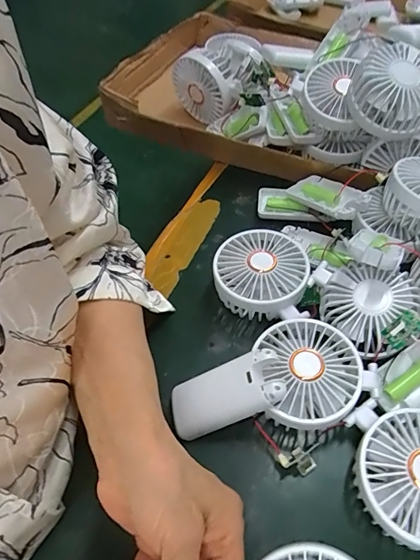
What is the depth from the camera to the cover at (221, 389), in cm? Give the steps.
Edges: (176, 431), (282, 382)
Physical size parallel to the image plane ≈ 8.8 cm
Size in the image = √((282 - 176)² + (431 - 382)²) = 117 px
Focal length ≈ 400 px
Depth = focal length · physical size / size in the image = 400 · 8.8 / 117 = 30.1 cm
